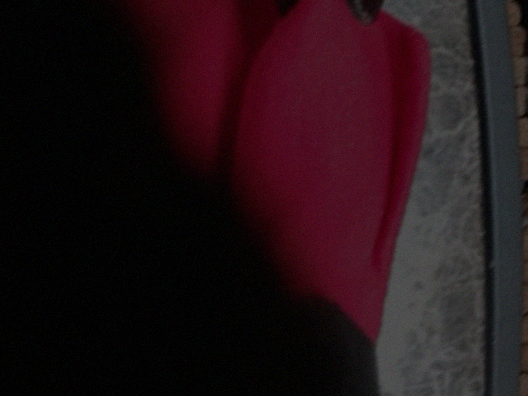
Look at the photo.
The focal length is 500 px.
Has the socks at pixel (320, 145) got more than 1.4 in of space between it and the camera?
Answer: yes
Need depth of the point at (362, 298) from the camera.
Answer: Around 3.3 in.
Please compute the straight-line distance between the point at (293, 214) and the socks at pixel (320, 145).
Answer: 0.5 in or so.
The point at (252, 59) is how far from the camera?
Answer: Depth: 3.4 in.
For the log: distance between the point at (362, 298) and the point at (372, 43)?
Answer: Best guess: 1.7 in.
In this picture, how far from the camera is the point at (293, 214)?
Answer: Looks like 3.2 in.
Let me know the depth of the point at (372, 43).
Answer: It's roughly 3.0 in from the lens.
